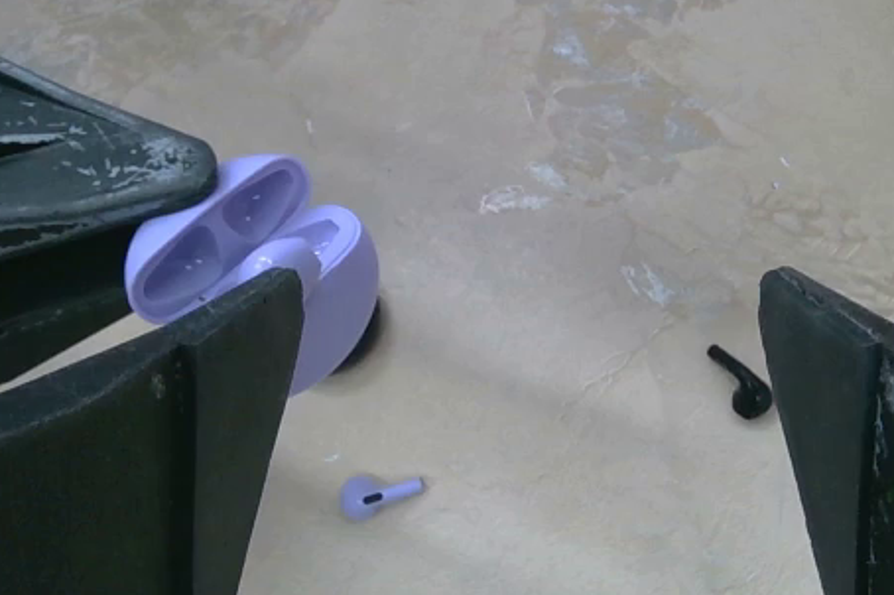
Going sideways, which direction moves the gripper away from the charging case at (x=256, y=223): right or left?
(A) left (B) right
(B)
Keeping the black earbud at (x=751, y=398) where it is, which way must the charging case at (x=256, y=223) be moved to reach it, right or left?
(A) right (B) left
(A)
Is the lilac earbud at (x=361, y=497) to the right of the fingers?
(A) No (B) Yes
(A)
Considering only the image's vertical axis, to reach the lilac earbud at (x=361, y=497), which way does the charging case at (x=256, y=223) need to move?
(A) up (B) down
(B)
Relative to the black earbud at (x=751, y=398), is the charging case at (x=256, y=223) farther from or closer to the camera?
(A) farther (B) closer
(B)
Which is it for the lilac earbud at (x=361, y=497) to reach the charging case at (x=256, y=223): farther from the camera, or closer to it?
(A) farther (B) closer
(B)
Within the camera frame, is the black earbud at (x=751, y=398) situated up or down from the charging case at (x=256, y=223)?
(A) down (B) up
(A)
